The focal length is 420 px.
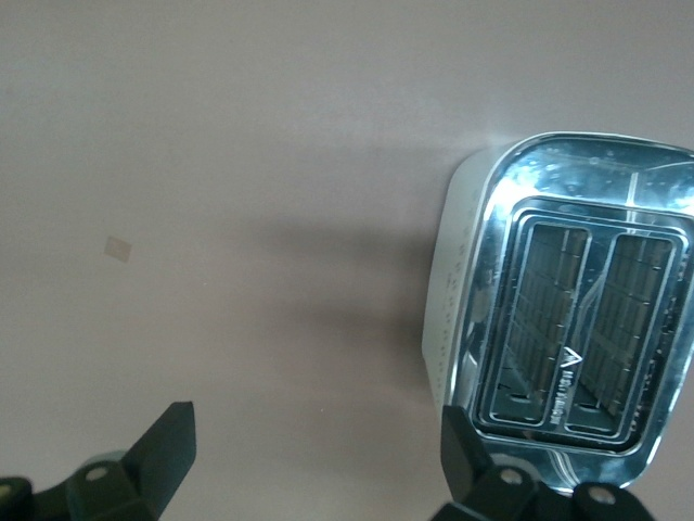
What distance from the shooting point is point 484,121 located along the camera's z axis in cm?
42.5

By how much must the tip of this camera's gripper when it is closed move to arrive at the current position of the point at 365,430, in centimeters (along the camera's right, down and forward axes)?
(3.0, 14.2, 33.8)

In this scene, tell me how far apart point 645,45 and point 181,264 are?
52.8 centimetres

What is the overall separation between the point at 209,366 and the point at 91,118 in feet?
1.00

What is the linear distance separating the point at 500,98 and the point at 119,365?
52.7cm

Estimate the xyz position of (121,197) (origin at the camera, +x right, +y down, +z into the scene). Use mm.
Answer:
(-255, -73, 466)

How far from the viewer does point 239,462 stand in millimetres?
522

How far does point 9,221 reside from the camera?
478 millimetres

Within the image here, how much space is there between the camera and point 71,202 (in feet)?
1.54

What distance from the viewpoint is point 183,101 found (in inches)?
17.43

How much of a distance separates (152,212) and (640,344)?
0.47 meters

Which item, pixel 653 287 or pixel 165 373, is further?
pixel 165 373

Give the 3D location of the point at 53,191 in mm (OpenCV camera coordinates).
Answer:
(-334, -80, 469)

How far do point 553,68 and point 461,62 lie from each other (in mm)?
91

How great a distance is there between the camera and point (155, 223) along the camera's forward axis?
469mm

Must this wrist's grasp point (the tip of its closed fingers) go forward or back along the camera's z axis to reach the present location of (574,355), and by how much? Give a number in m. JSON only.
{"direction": "forward", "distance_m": 0.116}

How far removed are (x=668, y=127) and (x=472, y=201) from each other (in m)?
0.28

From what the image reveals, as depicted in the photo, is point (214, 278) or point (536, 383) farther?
point (214, 278)

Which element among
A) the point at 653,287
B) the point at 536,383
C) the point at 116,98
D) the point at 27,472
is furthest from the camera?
the point at 27,472

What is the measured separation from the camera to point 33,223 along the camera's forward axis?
47.7cm

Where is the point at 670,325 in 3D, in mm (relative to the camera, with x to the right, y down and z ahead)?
(211, 41, 273)

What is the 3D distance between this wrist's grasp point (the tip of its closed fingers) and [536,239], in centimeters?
19.5

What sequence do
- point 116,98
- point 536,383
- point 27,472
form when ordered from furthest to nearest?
point 27,472 > point 116,98 > point 536,383

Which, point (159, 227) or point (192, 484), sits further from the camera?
point (192, 484)

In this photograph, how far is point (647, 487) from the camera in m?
0.49

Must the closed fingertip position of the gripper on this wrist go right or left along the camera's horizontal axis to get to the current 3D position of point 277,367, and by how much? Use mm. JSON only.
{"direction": "left", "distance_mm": 75}

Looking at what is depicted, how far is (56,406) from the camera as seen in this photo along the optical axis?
1.713 ft
